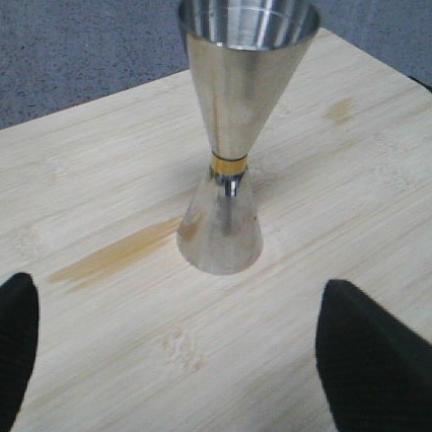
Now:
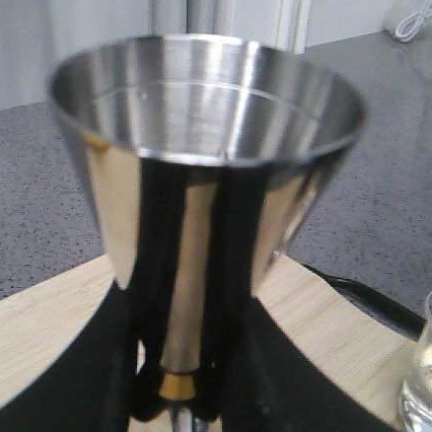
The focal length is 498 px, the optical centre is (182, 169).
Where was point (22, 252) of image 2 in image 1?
[152, 53]
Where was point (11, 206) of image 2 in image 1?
[135, 16]
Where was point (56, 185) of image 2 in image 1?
[171, 1]
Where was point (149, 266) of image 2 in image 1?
on the gripper
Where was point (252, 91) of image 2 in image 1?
moved
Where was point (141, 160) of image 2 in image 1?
moved
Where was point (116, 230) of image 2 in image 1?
moved
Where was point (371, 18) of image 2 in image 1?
out of view
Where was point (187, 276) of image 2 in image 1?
moved
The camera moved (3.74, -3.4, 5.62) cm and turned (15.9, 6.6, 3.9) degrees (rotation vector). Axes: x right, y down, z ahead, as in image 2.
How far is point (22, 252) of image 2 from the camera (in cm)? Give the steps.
Match in image 1: (152, 53)
Lens distortion: small
With the camera's turn undone = (152, 53) rotated by (-15.9, -6.6, -3.9) degrees = (92, 197)
Shift in x = 92 - 22 = 70 px
Pixels from centre = 92 - 182 = -90 px
Depth = (focal length × move right - pixels from centre × move ahead) / shift = (498 × 3.74 - (-90) × 5.62) / 70 = (1862.52 - (-505.8)) / 70 = 2368.32 / 70 = 33.8 cm
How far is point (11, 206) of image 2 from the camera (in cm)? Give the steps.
Match in image 1: (135, 16)
Lens distortion: small
With the camera's turn undone = (135, 16) rotated by (-15.9, -6.6, -3.9) degrees = (74, 163)
Shift in x = 74 - 11 = 63 px
Pixels from centre = 74 - 182 = -108 px
Depth = (focal length × move right - pixels from centre × move ahead) / shift = (498 × 3.74 - (-108) × 5.62) / 63 = (1862.52 - (-606.96)) / 63 = 2469.48 / 63 = 39.2 cm
